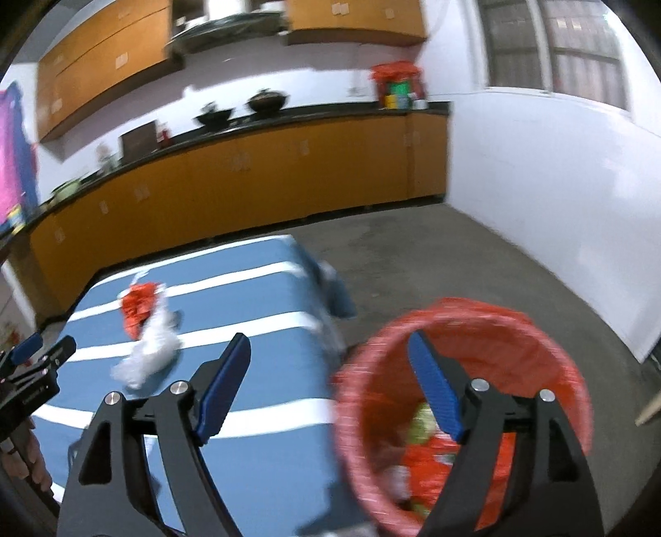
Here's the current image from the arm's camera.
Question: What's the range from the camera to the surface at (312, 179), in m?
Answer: Roughly 1.631 m.

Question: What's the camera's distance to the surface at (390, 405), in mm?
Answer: It's about 250 mm away.

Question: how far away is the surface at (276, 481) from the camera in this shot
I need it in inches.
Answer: Approximately 5.8 in.

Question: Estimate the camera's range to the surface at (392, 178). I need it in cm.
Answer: 174.4 cm or so.

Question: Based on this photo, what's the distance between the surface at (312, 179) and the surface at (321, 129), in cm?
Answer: Just about 34.9 cm.

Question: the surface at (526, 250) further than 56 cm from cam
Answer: Yep.

